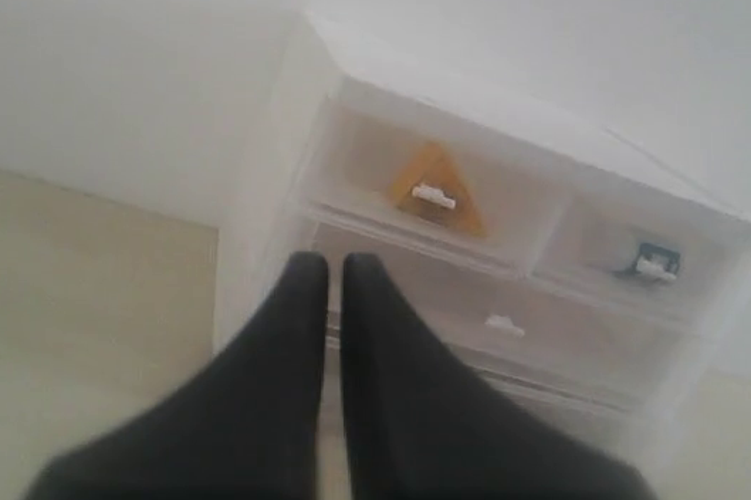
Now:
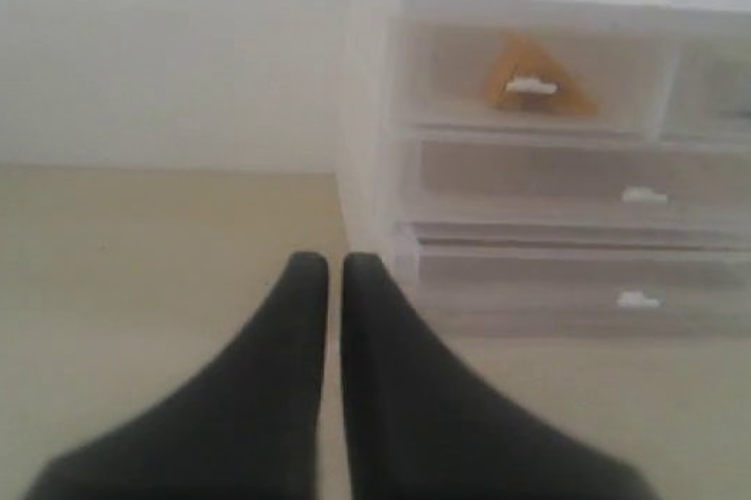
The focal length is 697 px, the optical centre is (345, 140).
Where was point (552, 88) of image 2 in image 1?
[452, 204]
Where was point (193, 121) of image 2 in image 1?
[88, 138]
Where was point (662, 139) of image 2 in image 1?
[533, 276]
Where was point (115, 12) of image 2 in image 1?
[42, 8]
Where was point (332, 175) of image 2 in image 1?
[214, 228]
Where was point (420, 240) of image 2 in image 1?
hidden
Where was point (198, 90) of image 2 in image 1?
[103, 108]
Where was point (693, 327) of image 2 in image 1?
hidden
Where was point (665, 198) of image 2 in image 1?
[522, 331]
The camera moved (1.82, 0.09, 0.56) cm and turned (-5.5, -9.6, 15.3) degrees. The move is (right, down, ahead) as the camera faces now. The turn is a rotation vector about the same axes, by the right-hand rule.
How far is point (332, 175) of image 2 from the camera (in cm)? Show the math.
Same point in image 1: (214, 228)
Lens distortion: small
Corrected for the turn = (214, 228) rotated by (5.5, 9.6, -15.3) degrees = (350, 176)
Disparity in x = 350 − 332 = 18 px
Pixels from centre = 350 − 345 = 5 px
Depth = (focal length × move right − pixels from centre × move ahead) ÷ disparity = (697 × 1.82 − 5 × 0.56) ÷ 18 = (1268.54 − 2.8) ÷ 18 = 1265.74 ÷ 18 = 70.3 cm
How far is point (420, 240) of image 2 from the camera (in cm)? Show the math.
Same point in image 1: hidden, so can't triangulate
Depth ≈ 45.3 cm
